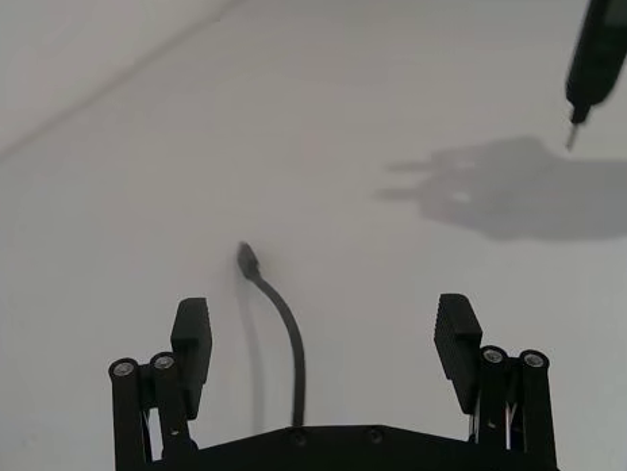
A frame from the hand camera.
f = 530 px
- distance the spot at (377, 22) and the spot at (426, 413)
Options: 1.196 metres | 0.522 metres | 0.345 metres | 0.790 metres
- 0.522 metres
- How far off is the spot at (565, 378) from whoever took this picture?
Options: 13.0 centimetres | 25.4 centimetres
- 25.4 centimetres
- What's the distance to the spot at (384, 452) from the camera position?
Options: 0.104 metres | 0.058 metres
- 0.104 metres
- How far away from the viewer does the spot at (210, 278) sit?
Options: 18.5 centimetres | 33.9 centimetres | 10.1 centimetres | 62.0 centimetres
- 33.9 centimetres
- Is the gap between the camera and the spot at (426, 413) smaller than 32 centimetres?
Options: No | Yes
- Yes
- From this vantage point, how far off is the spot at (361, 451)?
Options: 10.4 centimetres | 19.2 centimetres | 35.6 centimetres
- 10.4 centimetres
